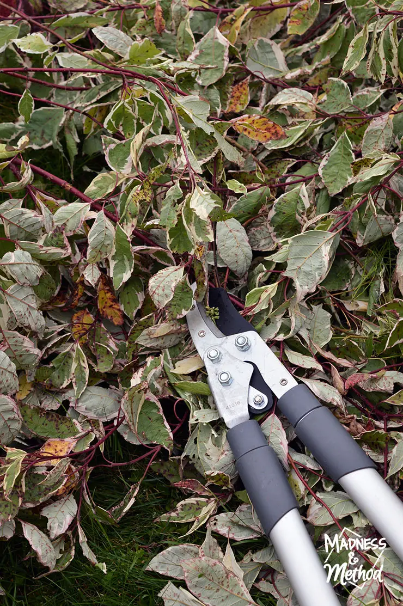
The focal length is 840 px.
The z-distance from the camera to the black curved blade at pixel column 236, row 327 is 872 millimetres.
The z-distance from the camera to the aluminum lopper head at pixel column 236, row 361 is 854 millimetres.
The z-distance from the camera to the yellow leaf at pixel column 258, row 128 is 924 millimetres.
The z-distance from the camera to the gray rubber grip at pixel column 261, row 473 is 787 millimetres.
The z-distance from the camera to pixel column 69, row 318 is 964 millimetres.
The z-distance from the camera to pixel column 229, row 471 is 845 millimetres.
